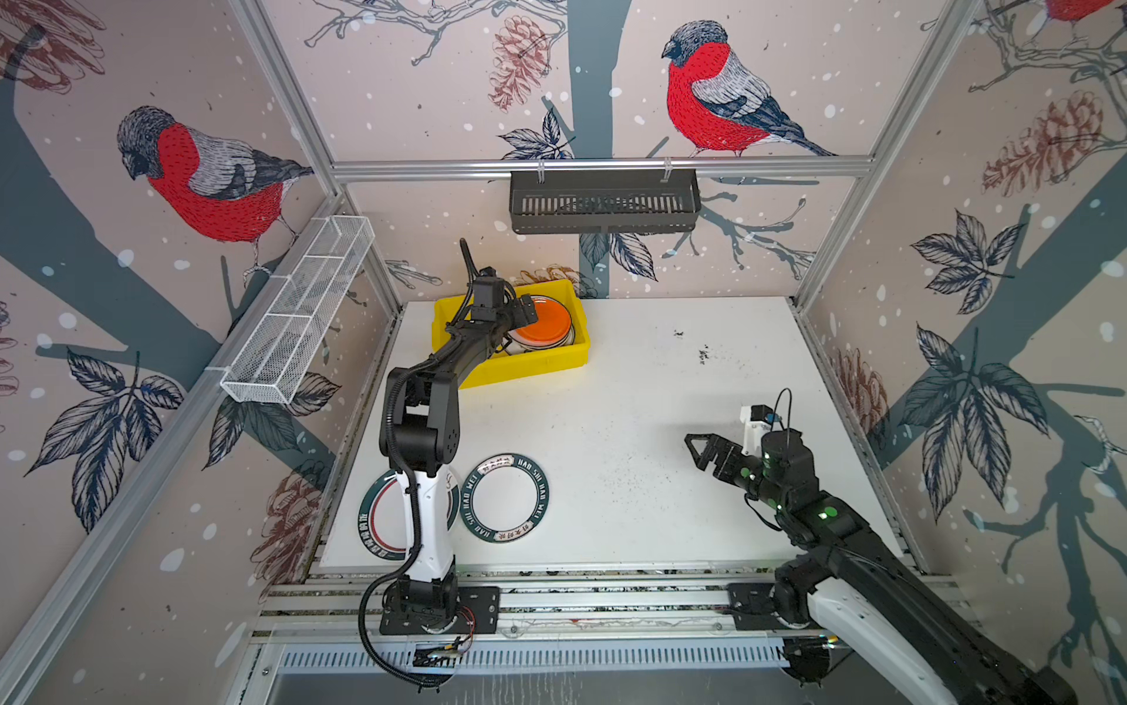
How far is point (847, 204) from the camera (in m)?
1.040
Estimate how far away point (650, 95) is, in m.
0.889
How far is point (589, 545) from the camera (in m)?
0.818
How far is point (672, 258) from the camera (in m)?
1.196
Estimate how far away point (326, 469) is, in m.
0.952
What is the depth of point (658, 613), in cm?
75.2
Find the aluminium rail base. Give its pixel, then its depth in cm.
(550, 619), 73.5 cm
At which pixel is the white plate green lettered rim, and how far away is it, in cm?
(503, 497), 87.0 cm
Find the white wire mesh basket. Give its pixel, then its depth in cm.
(277, 351), 73.3 cm
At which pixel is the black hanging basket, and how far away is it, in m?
(541, 204), 0.969 m
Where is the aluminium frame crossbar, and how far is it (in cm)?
(536, 165), 94.0 cm
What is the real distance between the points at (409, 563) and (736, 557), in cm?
58.2
